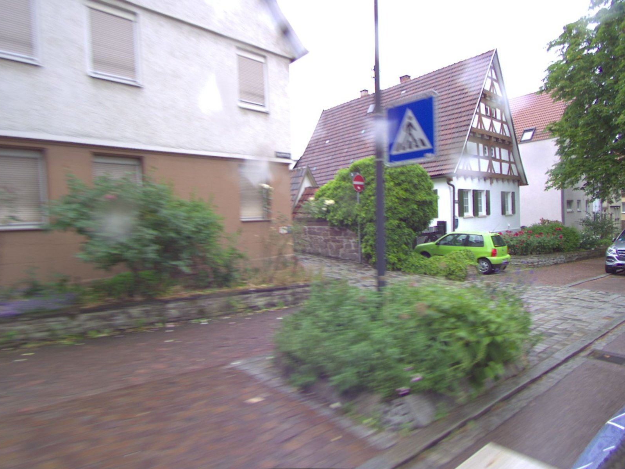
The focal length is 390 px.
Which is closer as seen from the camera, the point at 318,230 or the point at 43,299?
the point at 43,299

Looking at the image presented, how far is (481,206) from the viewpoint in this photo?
69.0 feet

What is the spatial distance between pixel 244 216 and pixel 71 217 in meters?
4.72

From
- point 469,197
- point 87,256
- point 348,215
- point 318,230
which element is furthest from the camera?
point 469,197

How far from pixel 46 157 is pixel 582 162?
23.0 metres

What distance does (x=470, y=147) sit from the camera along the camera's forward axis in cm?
1925

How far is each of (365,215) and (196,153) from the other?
6963mm

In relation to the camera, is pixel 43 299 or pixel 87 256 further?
pixel 43 299

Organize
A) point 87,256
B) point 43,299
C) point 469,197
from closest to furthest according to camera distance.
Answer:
point 87,256 < point 43,299 < point 469,197

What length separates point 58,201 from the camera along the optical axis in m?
5.72

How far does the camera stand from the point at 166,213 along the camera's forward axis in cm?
581

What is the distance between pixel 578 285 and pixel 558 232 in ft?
35.7

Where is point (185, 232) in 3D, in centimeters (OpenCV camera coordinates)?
(-197, -3, 601)

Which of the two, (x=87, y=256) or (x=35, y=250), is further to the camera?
(x=35, y=250)

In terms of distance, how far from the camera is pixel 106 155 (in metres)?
7.34

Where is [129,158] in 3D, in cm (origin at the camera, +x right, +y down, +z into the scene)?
(-363, -145, 762)

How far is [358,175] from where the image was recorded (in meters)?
13.9

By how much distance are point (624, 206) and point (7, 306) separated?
55.7 m

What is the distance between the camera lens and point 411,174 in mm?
13234

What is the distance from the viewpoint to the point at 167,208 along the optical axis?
19.6ft

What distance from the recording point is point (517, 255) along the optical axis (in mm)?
16460

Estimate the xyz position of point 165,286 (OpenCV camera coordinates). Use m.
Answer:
(-2.59, 0.88, 6.79)

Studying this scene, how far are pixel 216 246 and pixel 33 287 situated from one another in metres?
2.95
